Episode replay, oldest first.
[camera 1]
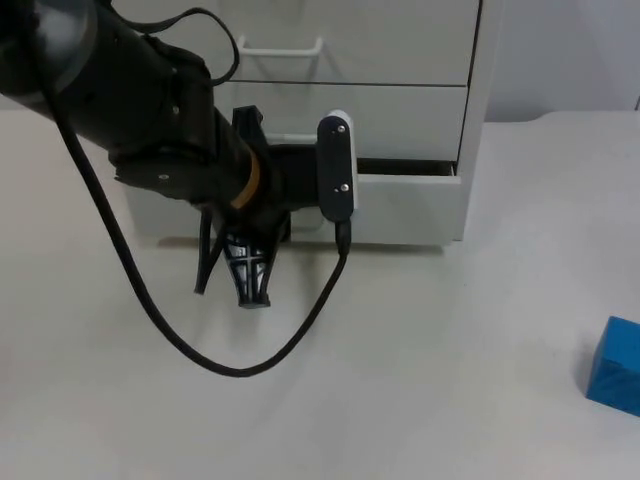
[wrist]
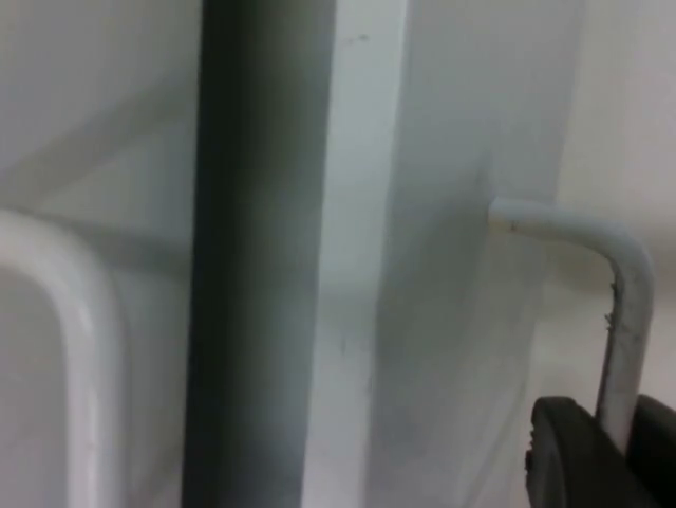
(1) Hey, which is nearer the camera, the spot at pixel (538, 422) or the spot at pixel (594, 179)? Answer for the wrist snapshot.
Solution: the spot at pixel (538, 422)
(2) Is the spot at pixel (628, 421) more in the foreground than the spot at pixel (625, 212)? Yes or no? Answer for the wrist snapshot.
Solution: yes
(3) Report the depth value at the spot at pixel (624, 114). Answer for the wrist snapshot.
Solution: 156 millimetres
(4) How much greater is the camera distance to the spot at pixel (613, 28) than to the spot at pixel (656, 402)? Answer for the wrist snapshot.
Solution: 41 millimetres
